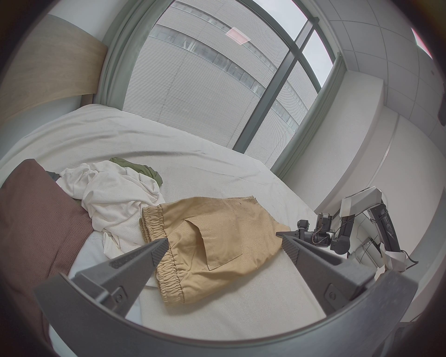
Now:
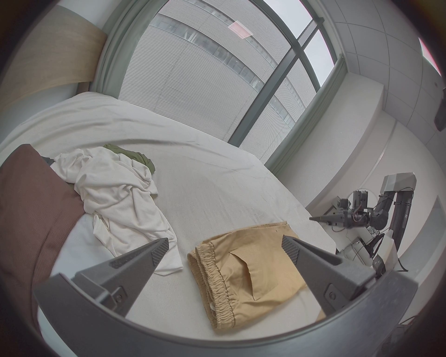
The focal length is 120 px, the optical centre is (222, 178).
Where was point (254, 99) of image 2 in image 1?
[256, 105]
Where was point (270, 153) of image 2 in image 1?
[275, 157]
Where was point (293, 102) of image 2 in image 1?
[295, 105]
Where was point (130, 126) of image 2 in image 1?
[135, 138]
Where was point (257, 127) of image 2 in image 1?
[262, 133]
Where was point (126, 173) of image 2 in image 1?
[133, 188]
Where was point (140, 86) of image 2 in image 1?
[143, 97]
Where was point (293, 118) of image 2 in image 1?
[296, 121]
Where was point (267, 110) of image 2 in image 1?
[270, 115]
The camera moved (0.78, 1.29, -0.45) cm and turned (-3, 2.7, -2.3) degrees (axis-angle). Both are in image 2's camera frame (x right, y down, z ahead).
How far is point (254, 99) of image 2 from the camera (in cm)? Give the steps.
Same point in image 1: (256, 105)
Lens distortion: too large to triangulate
Depth by eye ~ 127.2 cm
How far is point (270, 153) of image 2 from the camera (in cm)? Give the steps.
Same point in image 1: (275, 157)
Lens distortion: small
Corrected for the turn = (275, 157) rotated by (3, -2.7, 2.3) degrees = (270, 153)
Disparity in x = 270 - 270 = 0 px, too small to triangulate
Depth by eye ~ 187.5 cm
